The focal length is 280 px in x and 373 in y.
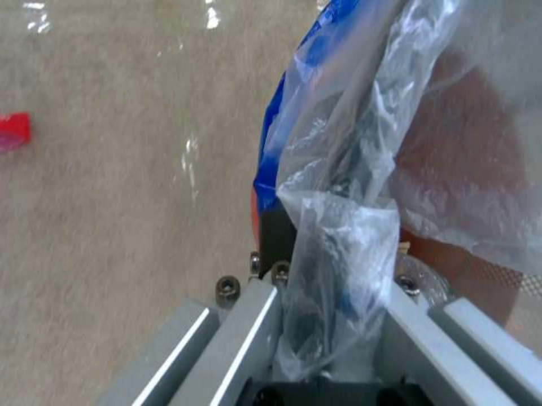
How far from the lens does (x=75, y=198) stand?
1.304 ft

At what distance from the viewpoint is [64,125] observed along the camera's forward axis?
1.327 feet

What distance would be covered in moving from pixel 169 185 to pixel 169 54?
166mm

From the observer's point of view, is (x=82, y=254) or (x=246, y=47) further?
(x=246, y=47)

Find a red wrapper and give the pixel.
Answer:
[13, 131]

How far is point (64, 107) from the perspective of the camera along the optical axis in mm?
407

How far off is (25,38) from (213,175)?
30.6 cm

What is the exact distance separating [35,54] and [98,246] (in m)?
0.23

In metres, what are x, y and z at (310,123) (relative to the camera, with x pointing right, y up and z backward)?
(0.016, 0.024, -0.111)

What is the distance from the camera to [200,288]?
17.19 inches

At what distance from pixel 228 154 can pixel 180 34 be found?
0.563ft

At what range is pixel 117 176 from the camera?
1.366 feet

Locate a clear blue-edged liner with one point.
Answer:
[350, 168]

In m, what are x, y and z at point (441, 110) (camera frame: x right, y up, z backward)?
(0.097, 0.039, -0.154)

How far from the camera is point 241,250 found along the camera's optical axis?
1.513 ft

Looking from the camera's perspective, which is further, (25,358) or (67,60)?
(67,60)

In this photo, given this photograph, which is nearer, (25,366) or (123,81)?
(25,366)

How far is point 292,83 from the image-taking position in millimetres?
139

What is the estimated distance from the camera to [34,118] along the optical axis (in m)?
0.39
